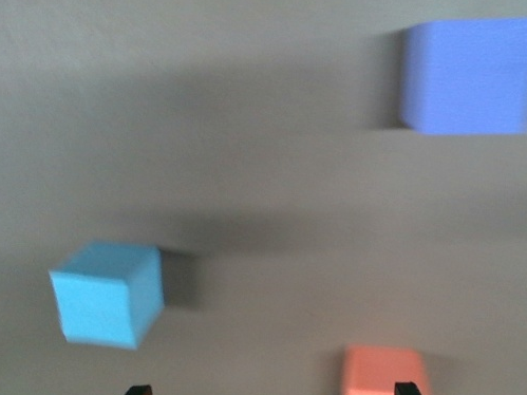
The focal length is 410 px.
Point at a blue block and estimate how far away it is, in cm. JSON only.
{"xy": [471, 71], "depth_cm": 21.8}
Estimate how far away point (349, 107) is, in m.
0.294
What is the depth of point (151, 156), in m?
0.324
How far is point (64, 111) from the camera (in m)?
0.314
